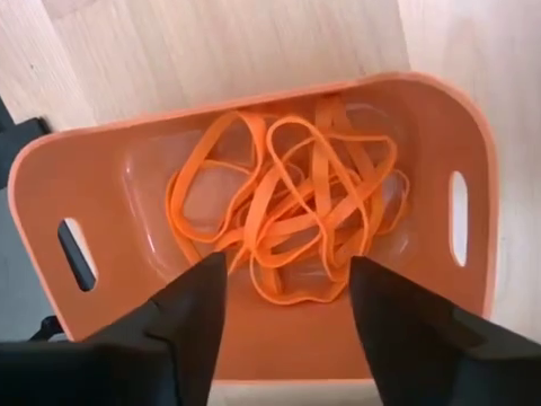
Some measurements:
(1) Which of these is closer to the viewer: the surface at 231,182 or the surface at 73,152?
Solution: the surface at 73,152
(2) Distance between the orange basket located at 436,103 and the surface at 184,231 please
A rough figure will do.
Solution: 5 inches
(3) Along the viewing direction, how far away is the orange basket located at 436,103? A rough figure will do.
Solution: 4 inches
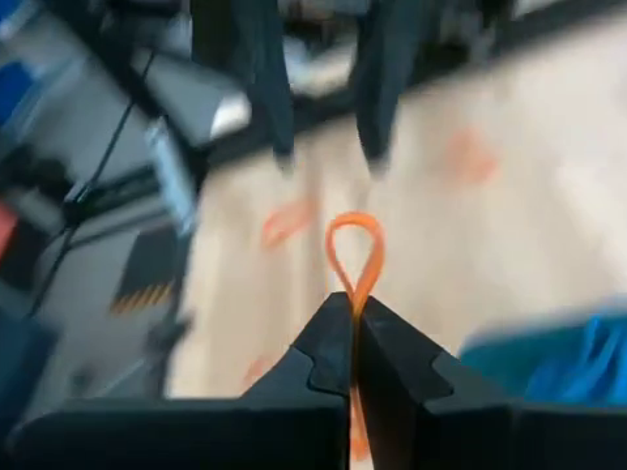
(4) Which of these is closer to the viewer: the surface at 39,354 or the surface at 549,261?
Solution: the surface at 549,261
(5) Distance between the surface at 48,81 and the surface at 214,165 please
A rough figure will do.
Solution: 156 inches
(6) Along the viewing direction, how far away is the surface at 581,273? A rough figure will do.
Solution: 13 inches
